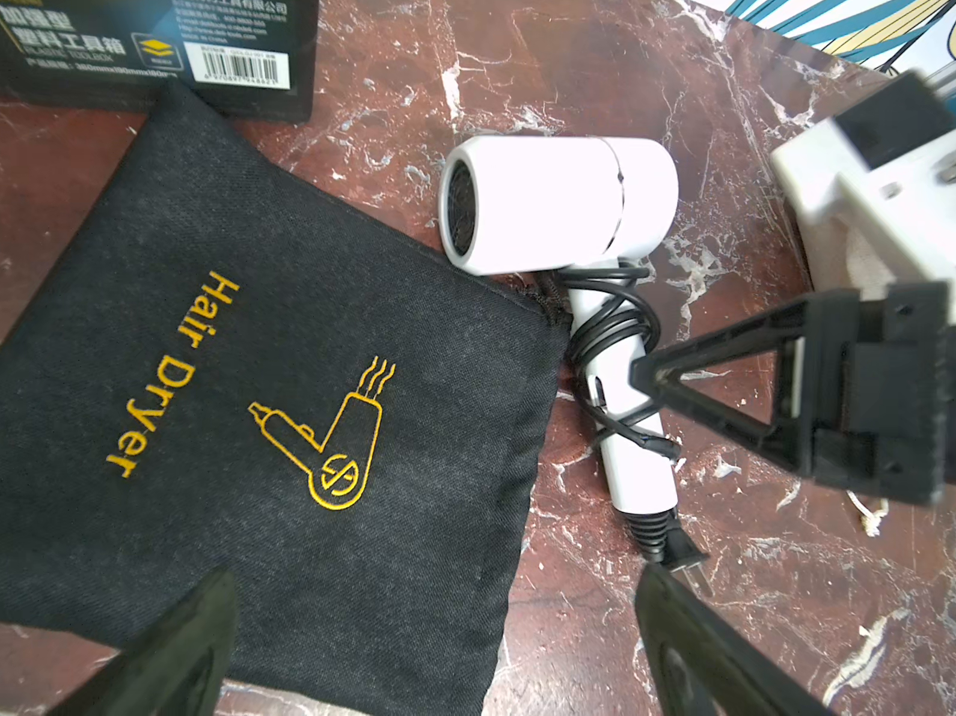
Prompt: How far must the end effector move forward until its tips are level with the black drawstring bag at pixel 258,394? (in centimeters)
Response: Around 9.9 cm

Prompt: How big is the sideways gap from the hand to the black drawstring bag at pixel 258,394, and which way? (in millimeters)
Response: Left 83 mm

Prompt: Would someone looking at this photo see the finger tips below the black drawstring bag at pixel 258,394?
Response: Yes

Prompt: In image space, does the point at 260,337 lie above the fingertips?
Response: Yes

